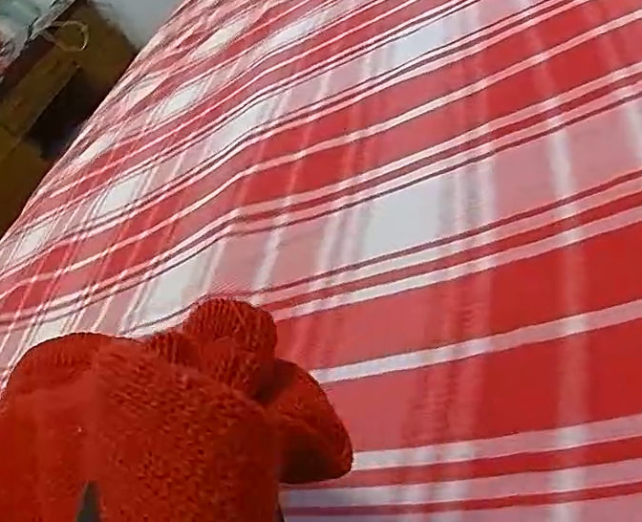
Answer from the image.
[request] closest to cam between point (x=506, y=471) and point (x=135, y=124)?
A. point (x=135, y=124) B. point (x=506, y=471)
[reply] B.
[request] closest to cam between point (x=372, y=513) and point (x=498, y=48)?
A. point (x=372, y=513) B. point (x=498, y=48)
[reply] A.
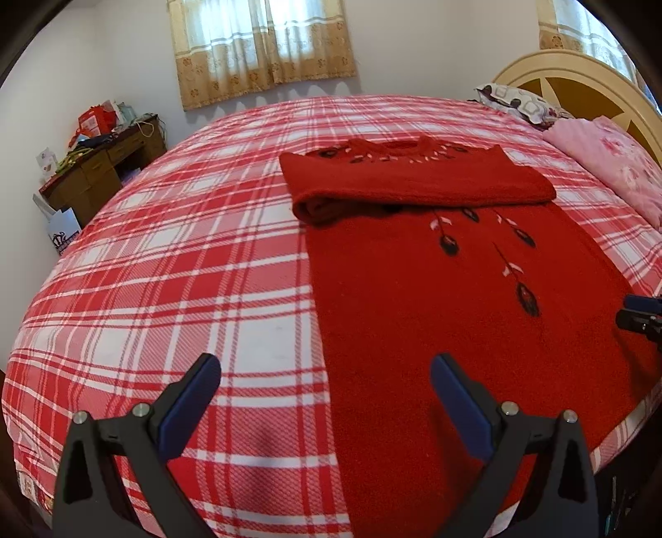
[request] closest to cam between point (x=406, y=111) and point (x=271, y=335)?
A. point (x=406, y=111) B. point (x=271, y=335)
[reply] B.
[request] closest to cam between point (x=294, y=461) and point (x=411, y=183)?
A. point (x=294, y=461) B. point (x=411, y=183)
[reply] A.
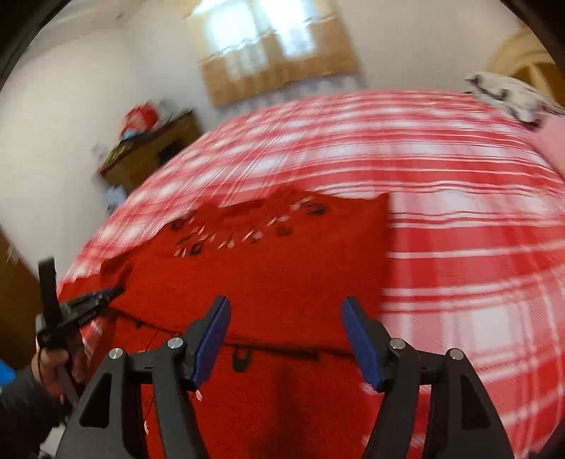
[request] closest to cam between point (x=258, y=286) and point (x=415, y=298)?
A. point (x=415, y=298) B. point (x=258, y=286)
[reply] A.
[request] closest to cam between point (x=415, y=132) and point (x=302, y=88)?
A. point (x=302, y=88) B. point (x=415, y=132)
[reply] B.
